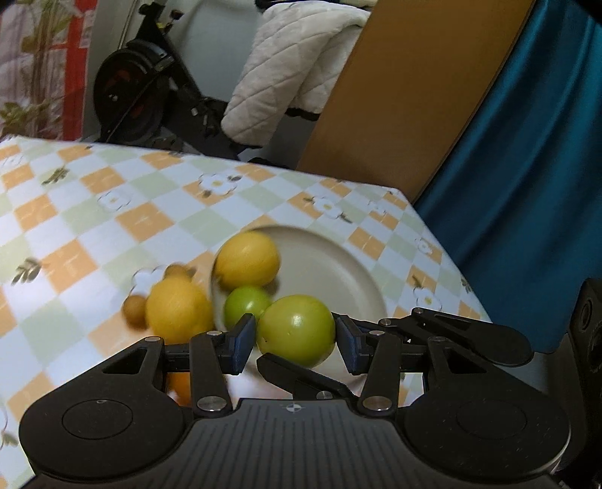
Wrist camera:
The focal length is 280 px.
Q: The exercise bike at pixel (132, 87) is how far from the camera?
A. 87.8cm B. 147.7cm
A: A.
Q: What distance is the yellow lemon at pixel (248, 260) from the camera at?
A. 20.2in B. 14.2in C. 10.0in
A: C.
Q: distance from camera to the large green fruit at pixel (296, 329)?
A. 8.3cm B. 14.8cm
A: B.
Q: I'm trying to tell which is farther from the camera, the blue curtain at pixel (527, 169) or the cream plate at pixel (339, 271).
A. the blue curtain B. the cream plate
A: A.
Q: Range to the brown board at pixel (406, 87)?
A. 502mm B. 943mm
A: A.
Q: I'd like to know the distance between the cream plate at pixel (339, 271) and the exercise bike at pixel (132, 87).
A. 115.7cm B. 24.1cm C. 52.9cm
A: A.
